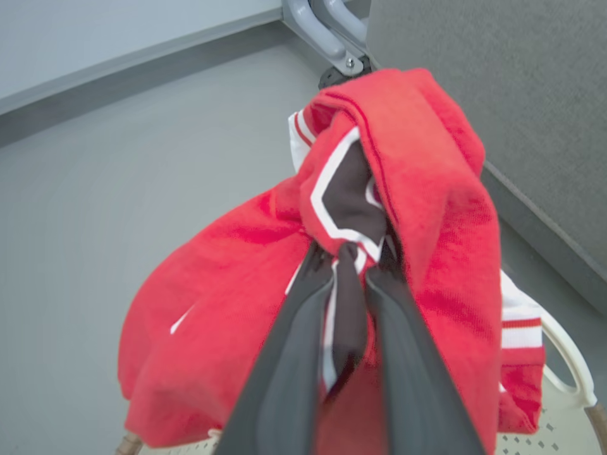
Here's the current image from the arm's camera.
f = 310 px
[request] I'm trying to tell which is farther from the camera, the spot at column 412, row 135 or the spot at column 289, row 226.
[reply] The spot at column 289, row 226.
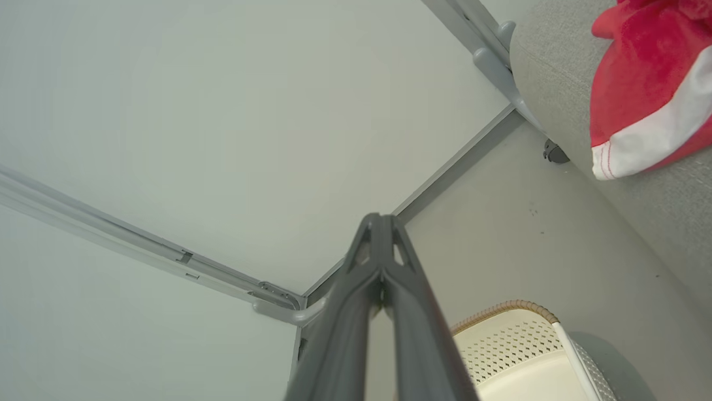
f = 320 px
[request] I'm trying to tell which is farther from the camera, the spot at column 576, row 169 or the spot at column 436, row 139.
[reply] The spot at column 436, row 139.
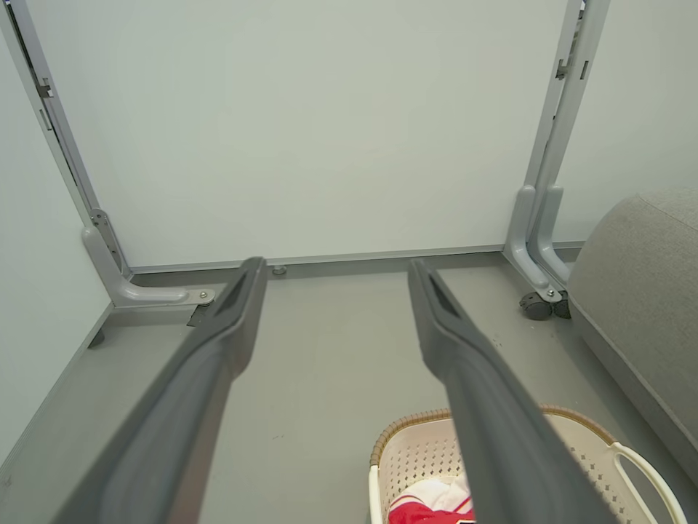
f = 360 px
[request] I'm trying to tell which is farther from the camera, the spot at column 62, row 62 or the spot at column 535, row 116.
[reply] The spot at column 535, row 116.
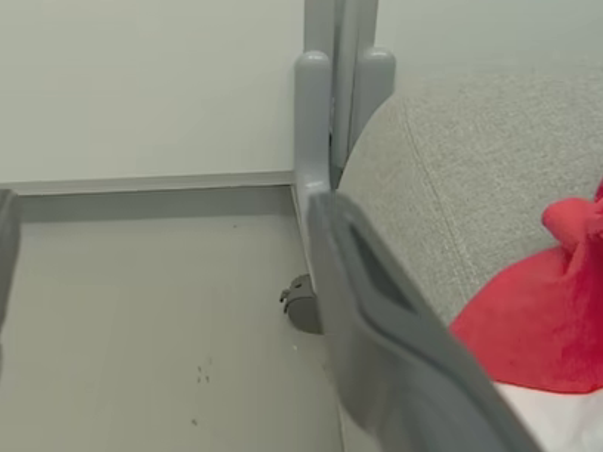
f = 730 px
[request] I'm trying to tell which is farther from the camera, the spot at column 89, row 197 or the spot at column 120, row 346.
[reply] The spot at column 89, row 197.
